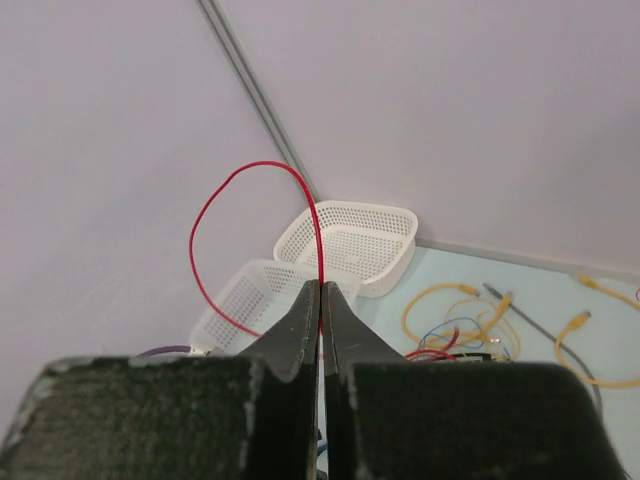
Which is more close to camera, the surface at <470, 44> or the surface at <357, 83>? the surface at <470, 44>
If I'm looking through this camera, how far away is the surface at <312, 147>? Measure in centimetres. 95.2 cm
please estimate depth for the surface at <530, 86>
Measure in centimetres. 56.6 cm
